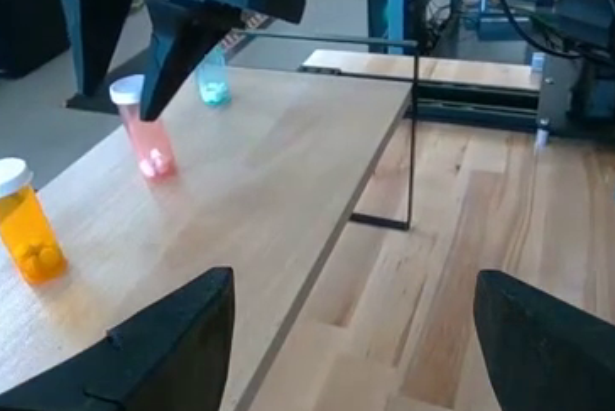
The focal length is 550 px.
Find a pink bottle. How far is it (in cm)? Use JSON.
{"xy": [149, 137], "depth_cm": 33.6}
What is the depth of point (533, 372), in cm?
8.5
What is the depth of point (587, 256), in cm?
46.4
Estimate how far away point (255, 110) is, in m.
0.408
